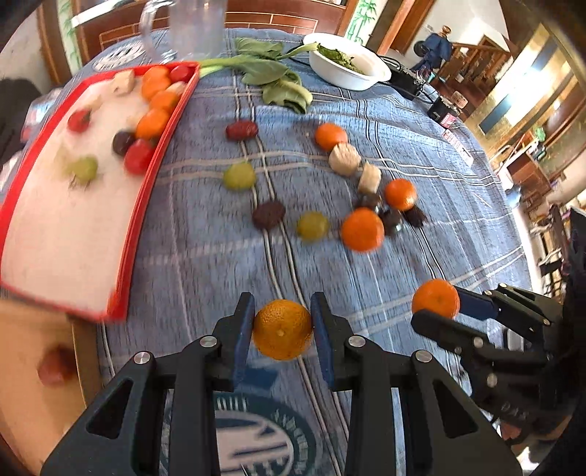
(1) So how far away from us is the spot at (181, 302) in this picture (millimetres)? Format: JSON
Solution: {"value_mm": 139}
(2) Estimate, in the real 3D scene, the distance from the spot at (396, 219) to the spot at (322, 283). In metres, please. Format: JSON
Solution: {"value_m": 0.089}
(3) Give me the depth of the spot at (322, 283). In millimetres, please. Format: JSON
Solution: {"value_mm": 165}
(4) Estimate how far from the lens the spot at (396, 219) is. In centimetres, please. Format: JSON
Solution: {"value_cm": 18.2}
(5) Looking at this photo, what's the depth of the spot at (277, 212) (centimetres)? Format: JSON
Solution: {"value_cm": 16.9}
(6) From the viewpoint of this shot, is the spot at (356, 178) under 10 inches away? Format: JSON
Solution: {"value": true}
